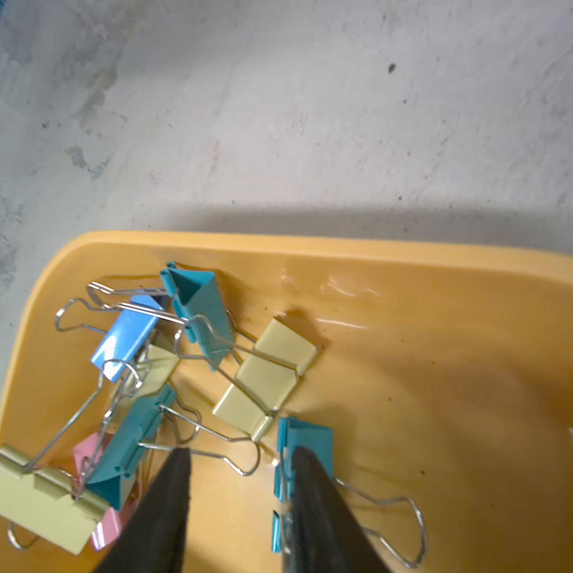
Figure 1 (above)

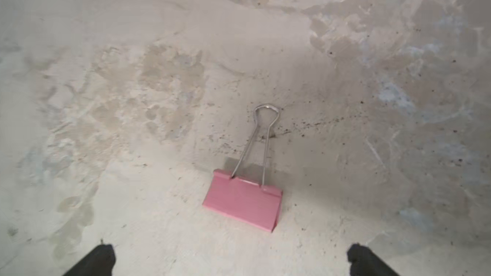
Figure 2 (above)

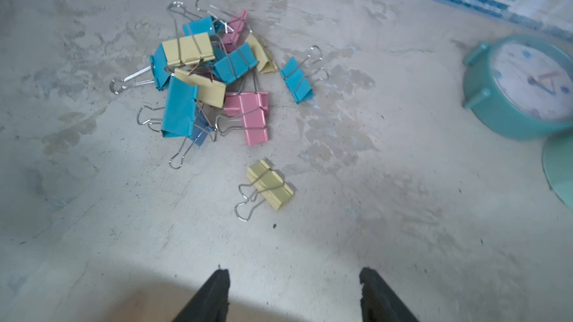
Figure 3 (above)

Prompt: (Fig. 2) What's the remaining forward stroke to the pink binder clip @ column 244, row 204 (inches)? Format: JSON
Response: {"answer_in": 2.8}

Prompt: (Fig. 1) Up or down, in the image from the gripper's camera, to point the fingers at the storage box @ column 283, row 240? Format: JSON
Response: {"answer": "up"}

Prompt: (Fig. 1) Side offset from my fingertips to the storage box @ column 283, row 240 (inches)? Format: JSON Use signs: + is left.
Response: {"left_in": -0.5}

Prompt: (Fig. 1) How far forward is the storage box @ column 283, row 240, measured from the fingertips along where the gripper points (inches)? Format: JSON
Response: {"answer_in": 1.4}

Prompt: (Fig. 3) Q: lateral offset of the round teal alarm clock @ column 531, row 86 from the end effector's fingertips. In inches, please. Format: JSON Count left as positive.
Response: {"left_in": -11.2}

